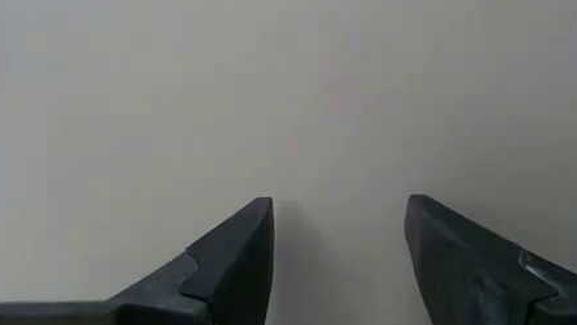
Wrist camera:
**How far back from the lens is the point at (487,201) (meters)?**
0.102

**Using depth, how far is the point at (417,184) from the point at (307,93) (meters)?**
0.040

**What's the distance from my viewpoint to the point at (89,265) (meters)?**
0.120

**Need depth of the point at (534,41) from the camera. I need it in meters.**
0.111

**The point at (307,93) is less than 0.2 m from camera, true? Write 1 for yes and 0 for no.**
1

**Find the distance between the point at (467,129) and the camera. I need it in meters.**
0.108

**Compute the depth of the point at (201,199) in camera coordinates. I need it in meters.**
0.119

